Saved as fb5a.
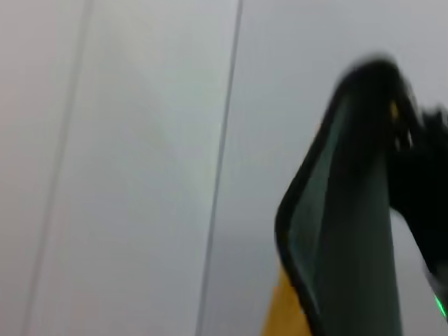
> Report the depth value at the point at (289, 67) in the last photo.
About 0.943 meters.
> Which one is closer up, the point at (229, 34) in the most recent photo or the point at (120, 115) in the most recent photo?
I'd say the point at (120, 115) in the most recent photo.
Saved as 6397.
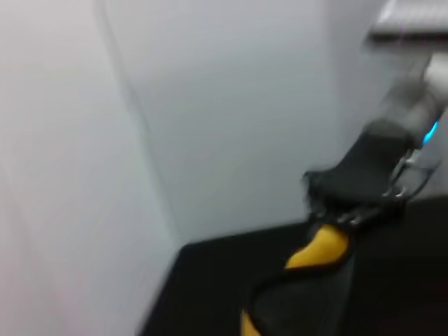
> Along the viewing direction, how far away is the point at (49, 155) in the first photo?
Estimated at 0.548 meters.
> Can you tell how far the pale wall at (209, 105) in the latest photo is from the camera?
0.873 meters.
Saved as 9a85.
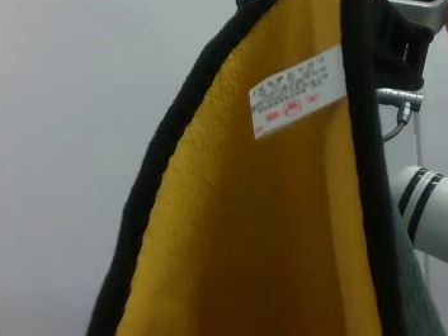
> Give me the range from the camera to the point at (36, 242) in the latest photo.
0.801 meters.
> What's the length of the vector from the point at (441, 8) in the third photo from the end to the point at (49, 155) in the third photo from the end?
~0.695 meters
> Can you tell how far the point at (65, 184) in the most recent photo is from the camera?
I'd estimate 0.816 meters.
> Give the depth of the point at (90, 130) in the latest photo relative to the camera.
Somewhere near 0.831 meters.
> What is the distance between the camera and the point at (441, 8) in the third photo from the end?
About 0.886 meters from the camera.
